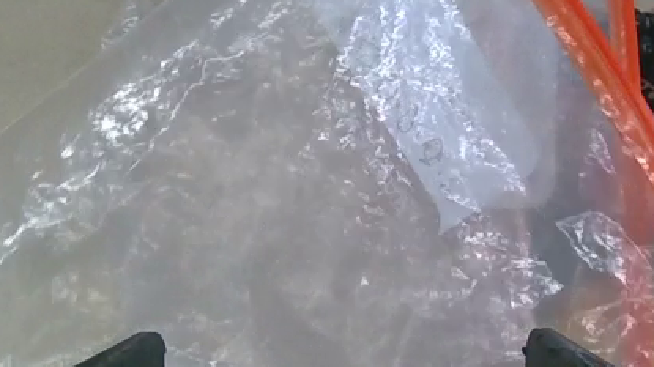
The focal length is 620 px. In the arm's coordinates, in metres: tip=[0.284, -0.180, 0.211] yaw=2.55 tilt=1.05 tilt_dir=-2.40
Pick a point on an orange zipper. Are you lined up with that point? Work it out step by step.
Orange zipper: pixel (580, 37)
Spot straight below the gripper: (215, 344)
Gap right in the picture ≈ 0.095 m
Gap up in the picture ≈ 0.108 m
Picture right, in the arm's axes = (cos(yaw), sin(yaw)) = (cos(2.55), sin(2.55)) = (-0.830, 0.558)
Picture up, in the arm's axes = (-sin(yaw), cos(yaw)) = (-0.558, -0.830)
Move = gap right × picture right + gap up × picture up = 0.095 × (-0.830, 0.558) + 0.108 × (-0.558, -0.830) = (-0.139, -0.037) m
Target = tip + move = (0.284, -0.180) + (-0.139, -0.037) = (0.145, -0.217) m
Distance to move = √((-0.139)² + (-0.037)²) = 0.144 m
Lined up (within 0.02 m)? 0.144 ≥ 0.02, so no
